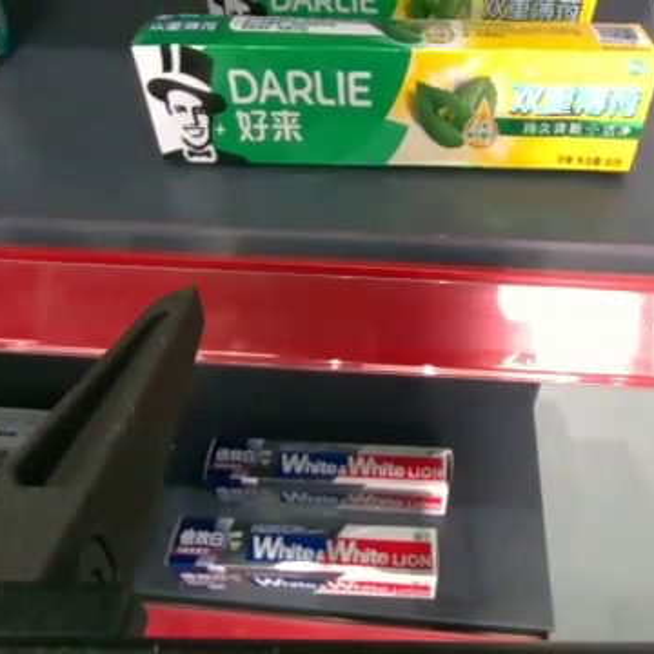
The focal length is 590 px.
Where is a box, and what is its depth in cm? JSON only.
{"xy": [273, 89], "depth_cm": 21.3}
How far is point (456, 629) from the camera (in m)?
0.515
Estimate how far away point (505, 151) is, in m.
0.224
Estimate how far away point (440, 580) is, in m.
0.534
